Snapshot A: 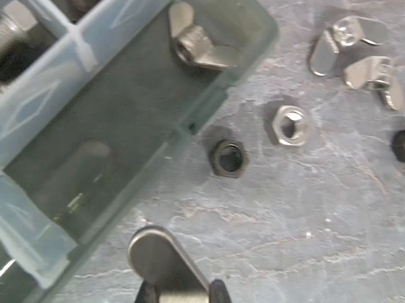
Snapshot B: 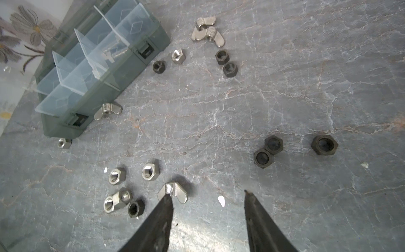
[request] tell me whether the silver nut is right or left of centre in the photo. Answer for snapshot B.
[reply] left
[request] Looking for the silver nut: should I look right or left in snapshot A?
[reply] right
